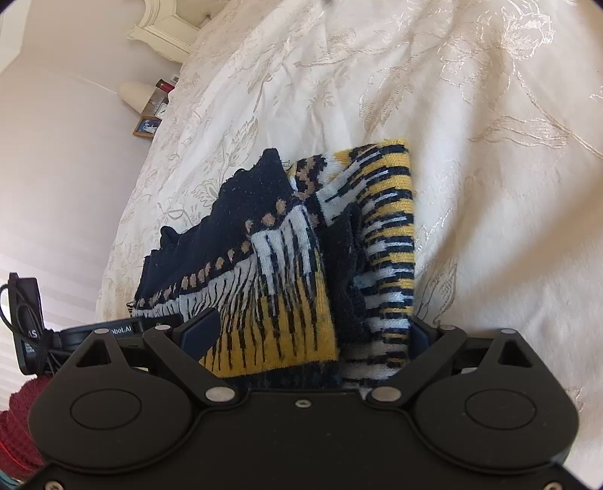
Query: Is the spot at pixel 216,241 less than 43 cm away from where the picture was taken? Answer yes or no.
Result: Yes
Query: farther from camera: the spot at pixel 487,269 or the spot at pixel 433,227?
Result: The spot at pixel 433,227
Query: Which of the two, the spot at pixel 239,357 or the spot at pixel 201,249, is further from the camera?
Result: The spot at pixel 201,249
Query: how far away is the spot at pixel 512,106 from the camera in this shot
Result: 9.4 cm
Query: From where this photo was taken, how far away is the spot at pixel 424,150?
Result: 13.0 cm
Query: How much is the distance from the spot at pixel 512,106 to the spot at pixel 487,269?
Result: 8.0 cm
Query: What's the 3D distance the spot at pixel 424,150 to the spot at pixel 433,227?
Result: 4.1 cm
